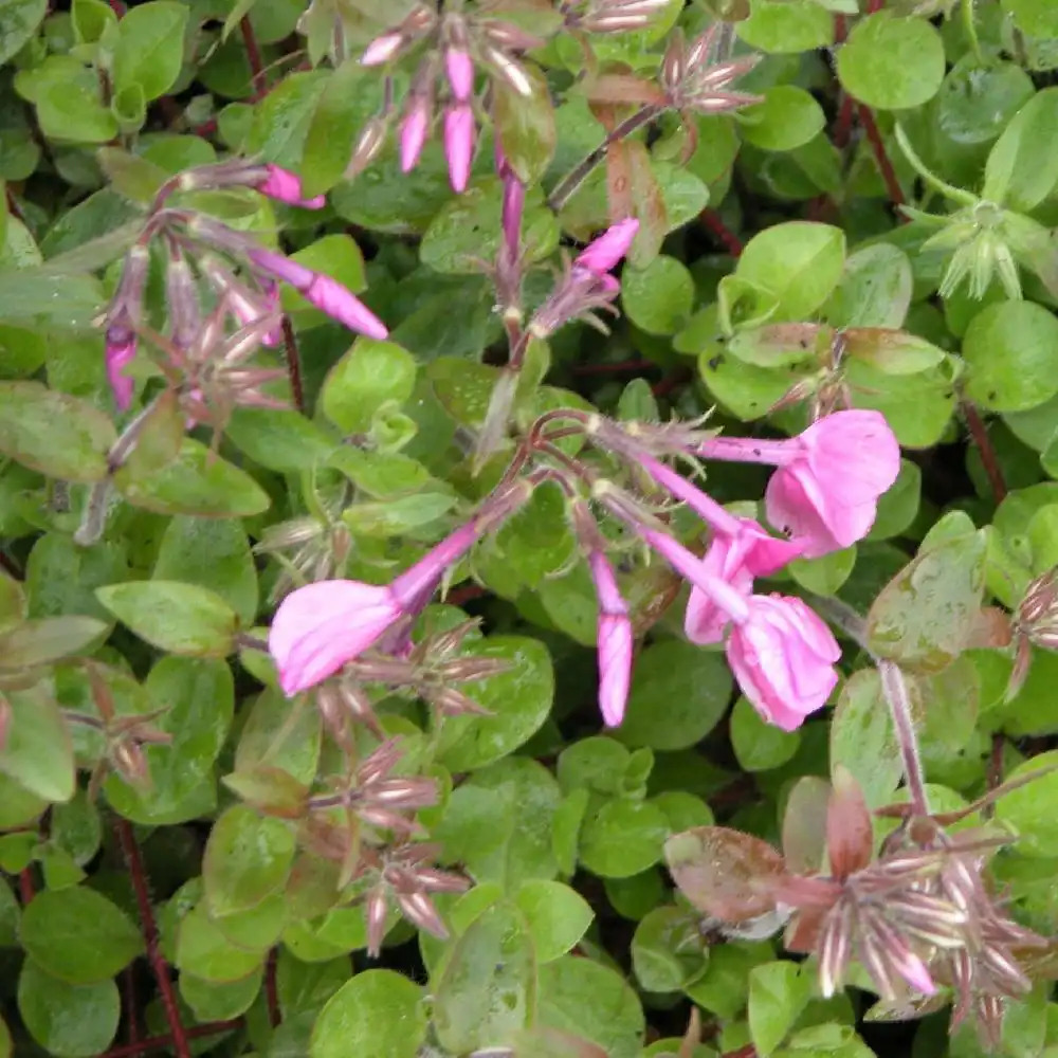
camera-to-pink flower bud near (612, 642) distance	210 mm
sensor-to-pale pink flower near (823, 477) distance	219 mm
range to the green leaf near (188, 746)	239 mm
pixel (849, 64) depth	269 mm
